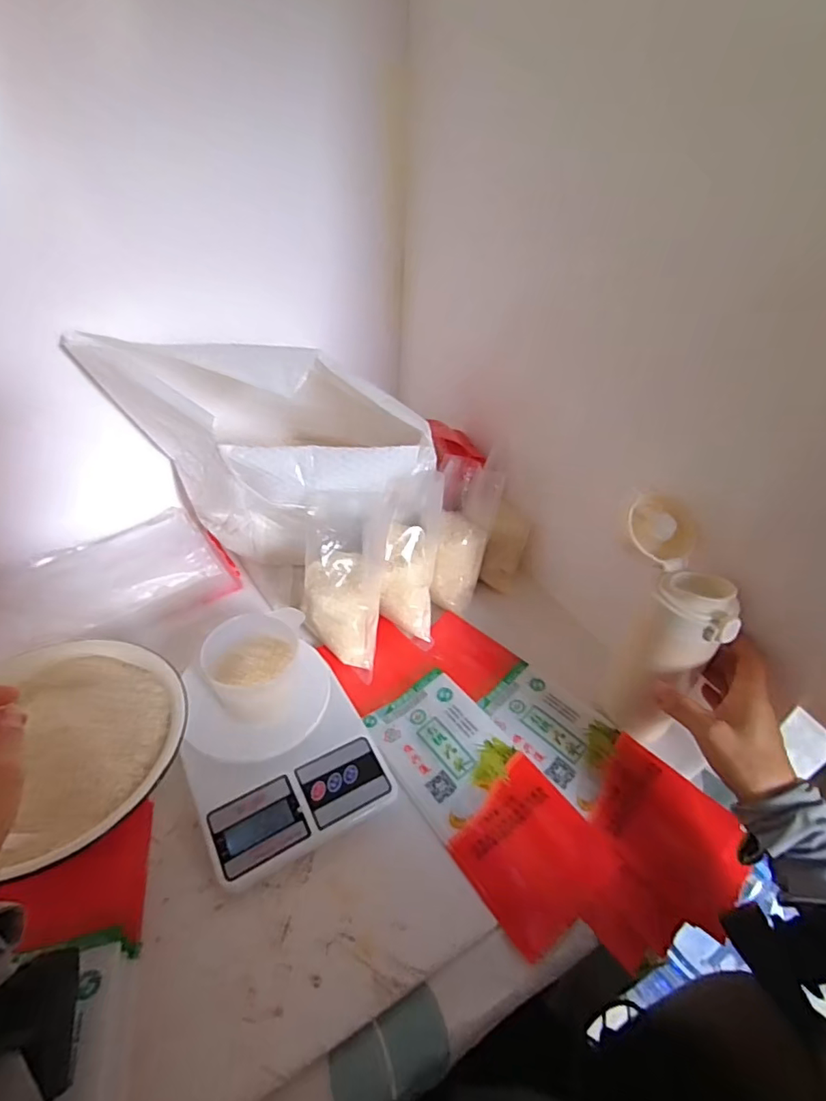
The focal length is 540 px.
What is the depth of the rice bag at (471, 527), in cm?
62.4
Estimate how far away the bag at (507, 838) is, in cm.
49.6
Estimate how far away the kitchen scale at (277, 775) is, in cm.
48.5
